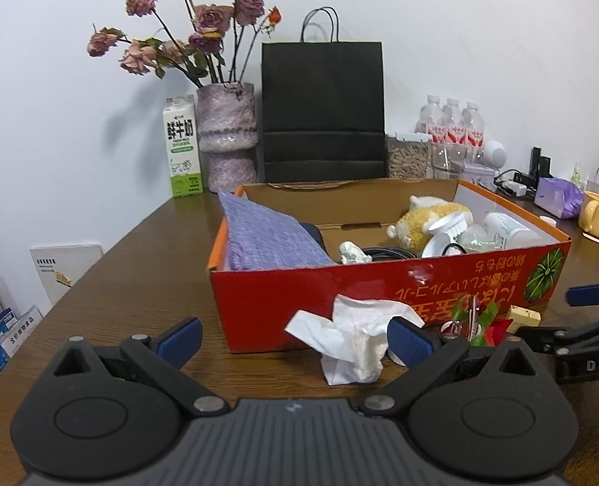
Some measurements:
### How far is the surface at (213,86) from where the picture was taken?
51.5 centimetres

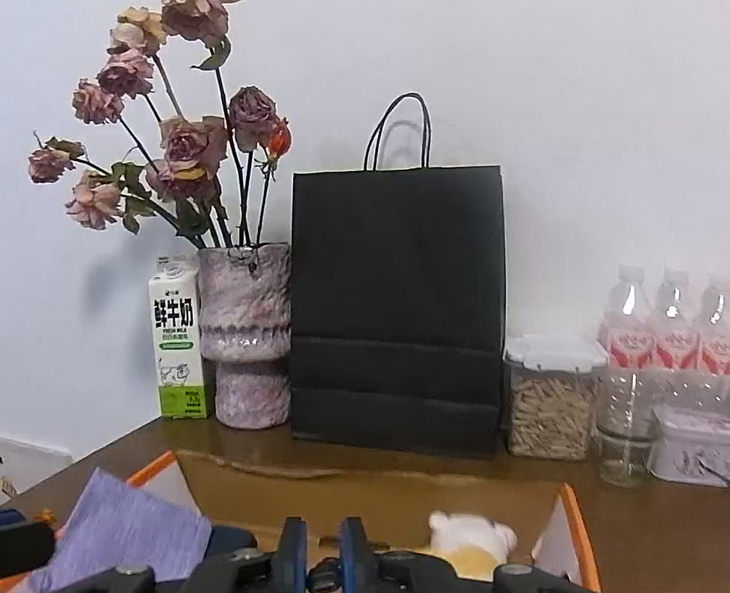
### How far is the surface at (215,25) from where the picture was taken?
47.1 centimetres

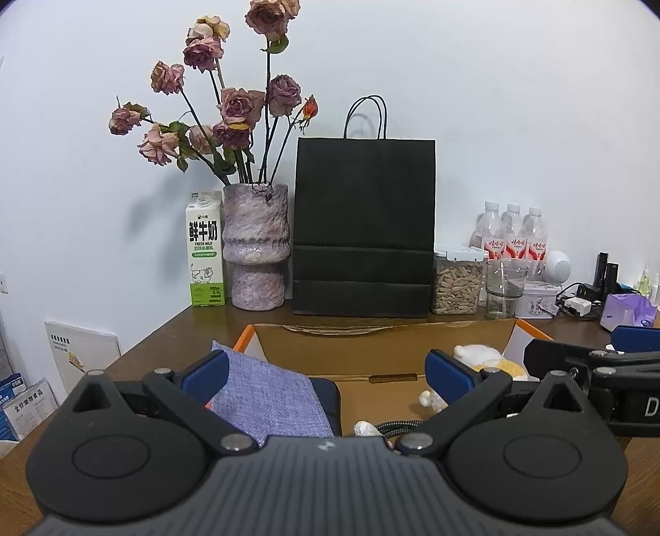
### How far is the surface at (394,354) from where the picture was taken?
34.6 centimetres

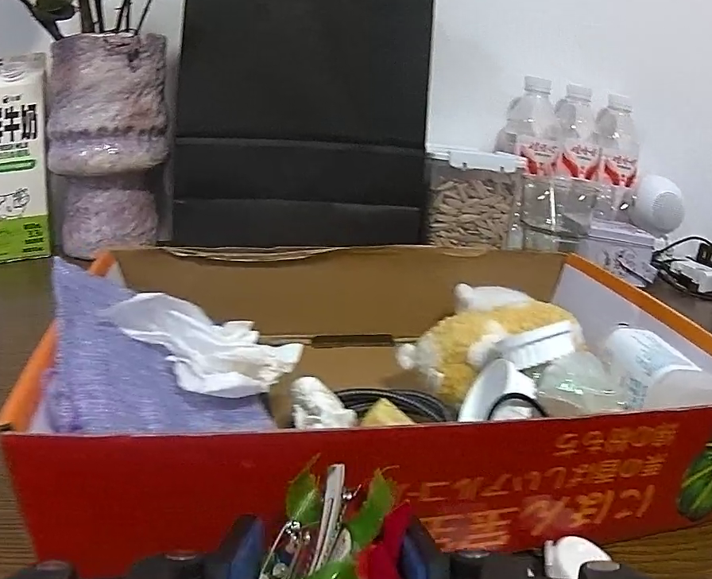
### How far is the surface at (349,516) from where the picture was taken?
13.5 centimetres

